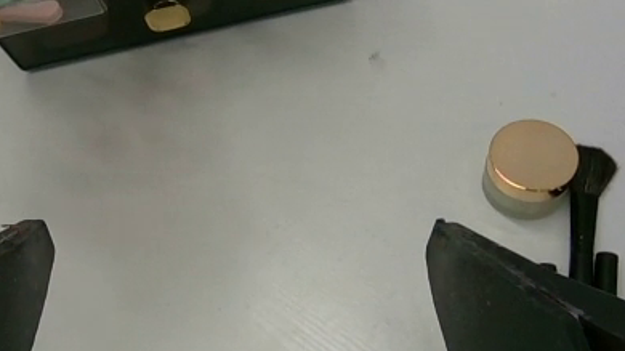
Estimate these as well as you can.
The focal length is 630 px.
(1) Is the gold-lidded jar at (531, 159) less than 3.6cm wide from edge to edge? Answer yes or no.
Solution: no
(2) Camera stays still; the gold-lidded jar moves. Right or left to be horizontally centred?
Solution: left
